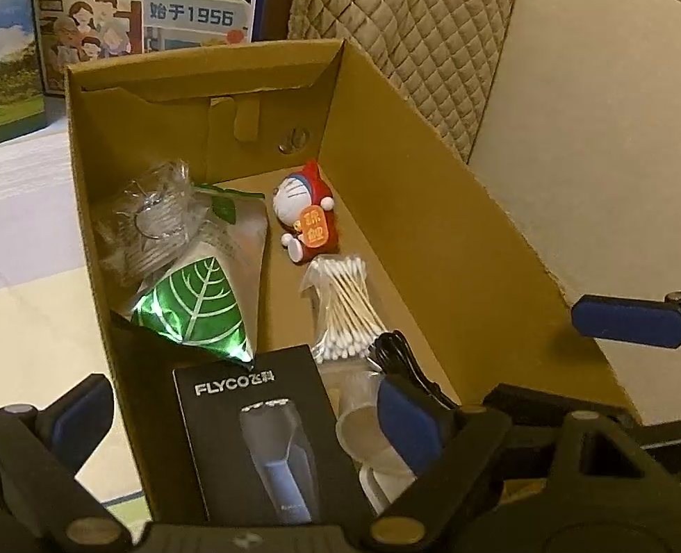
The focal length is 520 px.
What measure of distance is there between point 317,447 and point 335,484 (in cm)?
2.2

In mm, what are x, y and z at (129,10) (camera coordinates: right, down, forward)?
(-181, -241, 393)

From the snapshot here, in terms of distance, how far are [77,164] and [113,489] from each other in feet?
0.609

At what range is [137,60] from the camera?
12.11 inches

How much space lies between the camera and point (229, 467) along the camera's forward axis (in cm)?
24.6

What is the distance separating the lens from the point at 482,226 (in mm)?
300

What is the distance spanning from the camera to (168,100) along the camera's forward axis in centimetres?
34.3

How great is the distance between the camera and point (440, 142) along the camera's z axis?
0.314 metres

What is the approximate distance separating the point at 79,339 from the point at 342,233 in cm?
22.2

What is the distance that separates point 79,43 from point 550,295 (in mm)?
453

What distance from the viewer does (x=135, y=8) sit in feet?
1.290

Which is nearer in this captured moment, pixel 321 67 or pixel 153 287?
pixel 153 287

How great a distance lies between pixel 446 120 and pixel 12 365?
714mm

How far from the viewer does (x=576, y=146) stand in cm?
72.6

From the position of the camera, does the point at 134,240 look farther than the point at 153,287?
Yes

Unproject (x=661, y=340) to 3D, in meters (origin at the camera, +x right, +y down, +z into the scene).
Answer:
(0.139, 0.027, 0.190)

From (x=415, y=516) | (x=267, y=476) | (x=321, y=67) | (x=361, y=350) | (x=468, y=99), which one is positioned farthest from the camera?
(x=468, y=99)

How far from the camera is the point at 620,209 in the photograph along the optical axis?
694 mm

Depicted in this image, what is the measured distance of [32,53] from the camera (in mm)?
363

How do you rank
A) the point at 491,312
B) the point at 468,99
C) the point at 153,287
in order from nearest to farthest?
1. the point at 153,287
2. the point at 491,312
3. the point at 468,99

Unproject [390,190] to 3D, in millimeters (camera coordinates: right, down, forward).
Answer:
(38, -63, 378)

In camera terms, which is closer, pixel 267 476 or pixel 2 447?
pixel 2 447

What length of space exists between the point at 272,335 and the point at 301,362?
0.063 meters
